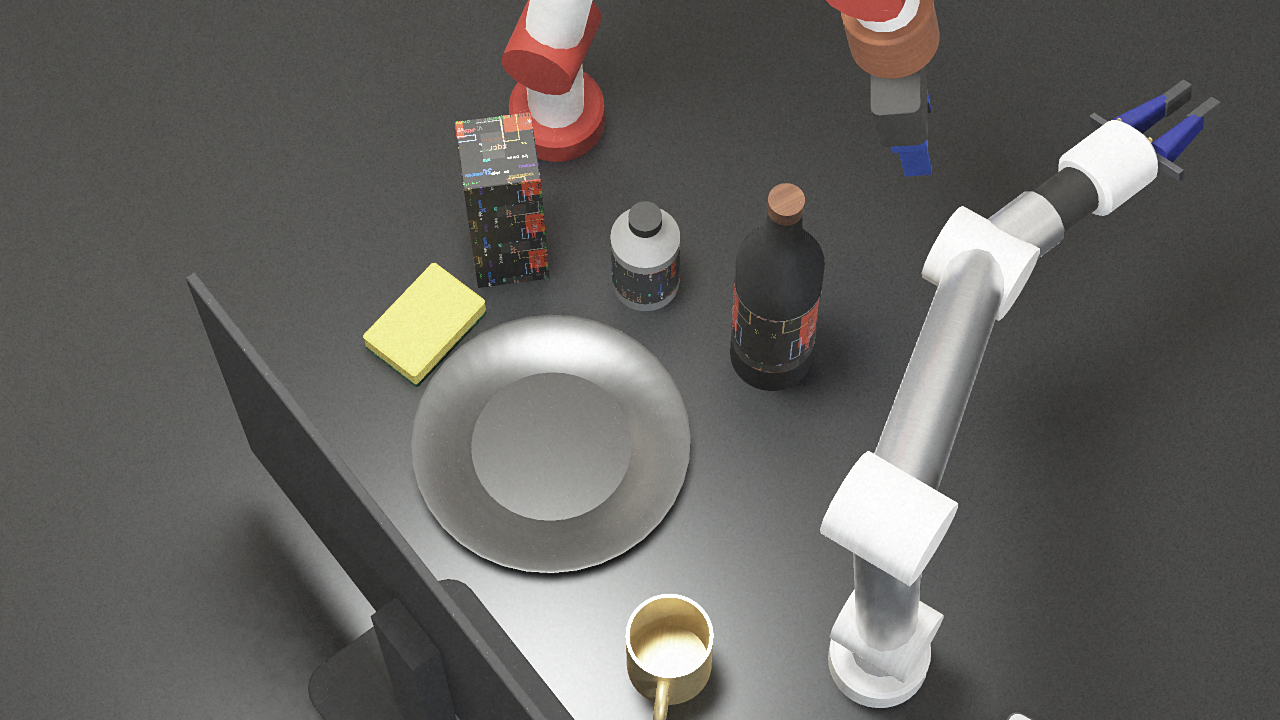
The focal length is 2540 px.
Input: What's the camera depth reading for the mug at (669, 650)?
Output: Approximately 2.22 m
Input: Depth to the box at (503, 199), please.
Output: Approximately 2.22 m
Input: Please compute the straight-line distance between the box at (503, 199) and the spot at (481, 276).
Output: Approximately 0.15 m
